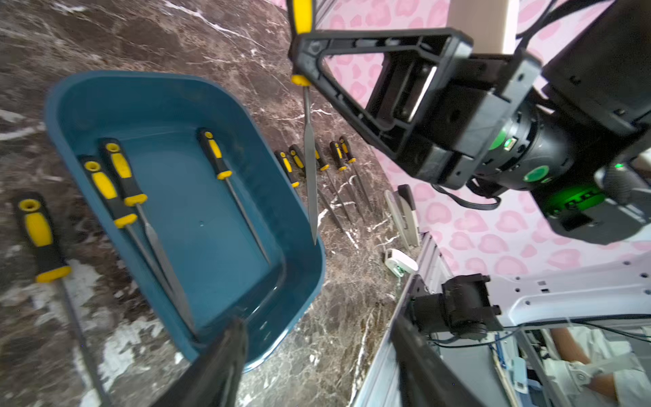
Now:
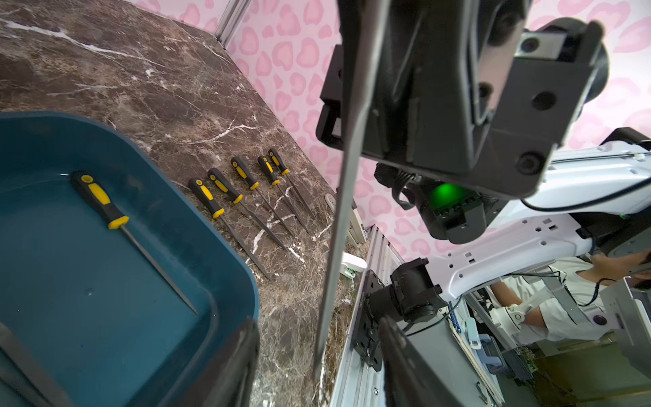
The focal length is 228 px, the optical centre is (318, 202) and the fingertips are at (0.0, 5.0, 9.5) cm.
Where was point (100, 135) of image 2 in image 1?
[225, 100]
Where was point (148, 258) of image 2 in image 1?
[241, 210]
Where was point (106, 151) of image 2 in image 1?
[226, 115]
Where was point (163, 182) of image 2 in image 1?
[263, 149]
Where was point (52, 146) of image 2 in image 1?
[193, 104]
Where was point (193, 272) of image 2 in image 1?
[271, 230]
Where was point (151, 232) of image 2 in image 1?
[245, 189]
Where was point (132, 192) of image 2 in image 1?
[236, 152]
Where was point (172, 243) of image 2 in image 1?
[258, 201]
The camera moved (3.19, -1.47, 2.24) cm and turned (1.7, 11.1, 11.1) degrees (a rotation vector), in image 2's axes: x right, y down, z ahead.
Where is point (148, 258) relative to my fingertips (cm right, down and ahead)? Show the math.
Match in image 1: (241, 210)
Lens distortion: small
Corrected for the turn = (241, 210) rotated by (-1.7, -11.1, -11.1) degrees = (192, 238)
Disparity in x = 192 − 148 = 44 px
Pixels from centre = 192 − 318 = -126 px
Depth = (focal length × move right − pixels from centre × move ahead) ÷ disparity = (228 × 3.19 − (-126) × 2.24) ÷ 44 = (727.32 − (-282.24)) ÷ 44 = 1009.56 ÷ 44 = 22.9 cm
Right of the camera ≈ -17.0 cm
Down from the camera ≈ 5.3 cm
From the fingertips = (right, down, depth) − fingertips = (-17.0, 5.3, 22.9) − (0.0, 5.0, 9.5) = (-17.0, 0.3, 13.4) cm
Is that point where the fingertips would close? no
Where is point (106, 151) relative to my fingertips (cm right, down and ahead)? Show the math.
Match in image 1: (226, 115)
Lens distortion: small
Corrected for the turn = (226, 115) rotated by (-1.7, -11.1, -11.1) degrees = (154, 139)
Disparity in x = 154 − 106 = 48 px
Pixels from centre = 154 − 318 = -164 px
Depth = (focal length × move right − pixels from centre × move ahead) ÷ disparity = (228 × 3.19 − (-164) × 2.24) ÷ 48 = (727.32 − (-367.36)) ÷ 48 = 1094.68 ÷ 48 = 22.8 cm
Right of the camera ≈ -21.2 cm
Down from the camera ≈ -4.8 cm
From the fingertips = (right, down, depth) − fingertips = (-21.2, -4.8, 22.8) − (0.0, 5.0, 9.5) = (-21.2, -9.8, 13.3) cm
Is that point where the fingertips would close? no
